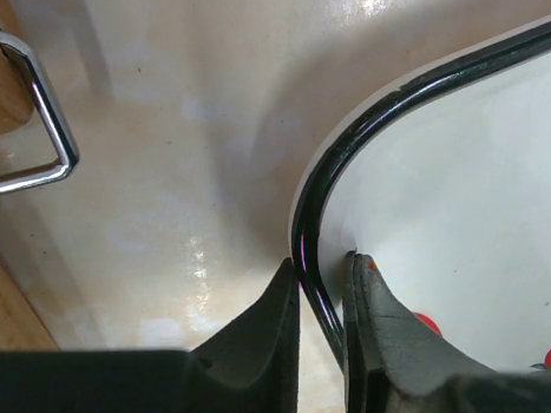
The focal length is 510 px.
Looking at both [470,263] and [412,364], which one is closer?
[412,364]

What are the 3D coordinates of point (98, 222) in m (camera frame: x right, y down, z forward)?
(-0.042, 0.004, 0.128)

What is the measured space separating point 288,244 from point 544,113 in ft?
0.266

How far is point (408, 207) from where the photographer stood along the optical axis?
14.6 centimetres

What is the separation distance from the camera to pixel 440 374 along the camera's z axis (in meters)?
0.071

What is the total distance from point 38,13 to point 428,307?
0.148 m

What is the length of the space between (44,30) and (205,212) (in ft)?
0.181

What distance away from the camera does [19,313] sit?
0.118 meters

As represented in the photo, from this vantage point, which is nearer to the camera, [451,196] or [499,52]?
[499,52]

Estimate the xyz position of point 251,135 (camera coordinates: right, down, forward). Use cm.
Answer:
(-0.5, -1.7, 12.2)

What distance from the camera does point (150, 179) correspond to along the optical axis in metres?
0.124

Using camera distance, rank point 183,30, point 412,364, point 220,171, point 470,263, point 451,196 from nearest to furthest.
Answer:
point 412,364, point 183,30, point 220,171, point 451,196, point 470,263

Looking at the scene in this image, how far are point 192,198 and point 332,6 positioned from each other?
2.23 inches

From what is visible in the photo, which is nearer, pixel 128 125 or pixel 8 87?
pixel 8 87

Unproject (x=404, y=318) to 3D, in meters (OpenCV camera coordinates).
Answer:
(0.026, 0.022, 0.099)

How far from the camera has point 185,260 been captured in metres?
0.142

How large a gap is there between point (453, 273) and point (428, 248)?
1.9 cm

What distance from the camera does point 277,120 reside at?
120 mm

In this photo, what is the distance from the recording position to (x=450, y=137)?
133mm

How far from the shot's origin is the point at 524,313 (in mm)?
198

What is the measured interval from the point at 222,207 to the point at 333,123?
0.036m

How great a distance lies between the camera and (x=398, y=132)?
0.128 metres

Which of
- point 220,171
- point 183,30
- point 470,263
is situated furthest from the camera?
point 470,263
